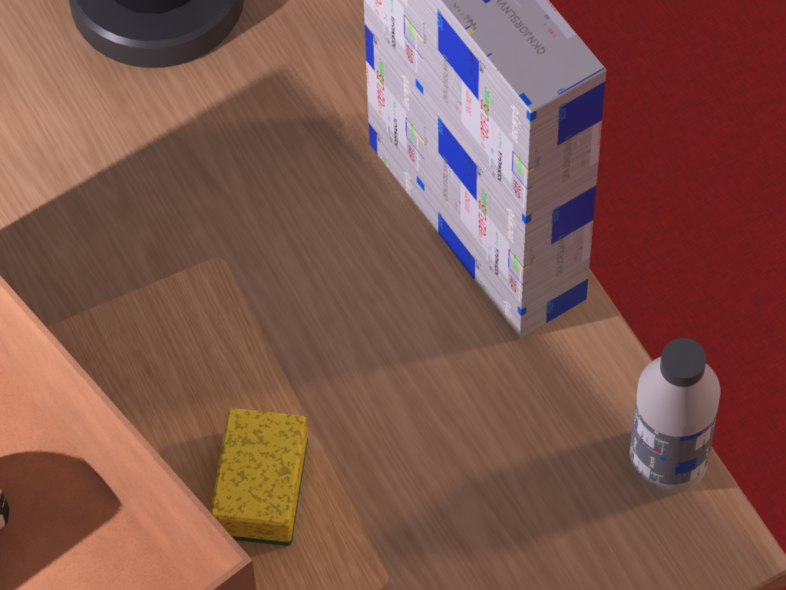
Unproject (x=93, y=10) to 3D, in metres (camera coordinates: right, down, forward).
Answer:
(-0.227, -0.216, 2.296)

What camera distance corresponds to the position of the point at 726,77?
3172mm

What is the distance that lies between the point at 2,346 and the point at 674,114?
1.179 m

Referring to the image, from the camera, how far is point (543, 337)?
219.5 centimetres

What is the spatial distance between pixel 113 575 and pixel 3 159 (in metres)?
0.355

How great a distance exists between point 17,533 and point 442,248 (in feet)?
1.238

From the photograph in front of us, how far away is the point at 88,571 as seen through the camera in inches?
82.98

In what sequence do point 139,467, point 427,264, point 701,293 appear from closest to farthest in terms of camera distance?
1. point 139,467
2. point 427,264
3. point 701,293

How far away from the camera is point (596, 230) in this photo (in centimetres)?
308.5

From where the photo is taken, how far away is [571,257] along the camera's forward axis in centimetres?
213.6

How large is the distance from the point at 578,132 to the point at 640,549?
31.4cm

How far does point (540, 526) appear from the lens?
2.123m

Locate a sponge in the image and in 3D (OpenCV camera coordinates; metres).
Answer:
(260, 475), at (-0.092, 0.126, 2.103)

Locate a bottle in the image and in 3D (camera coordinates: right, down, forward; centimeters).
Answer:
(675, 419), at (19.0, 8.3, 203.7)

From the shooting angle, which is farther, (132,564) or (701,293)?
(701,293)

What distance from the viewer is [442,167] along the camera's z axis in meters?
2.146

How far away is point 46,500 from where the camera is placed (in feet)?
7.003

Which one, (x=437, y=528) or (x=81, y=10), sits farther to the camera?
(x=81, y=10)

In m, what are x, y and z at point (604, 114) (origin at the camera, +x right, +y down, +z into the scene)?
(0.220, -0.188, 3.152)
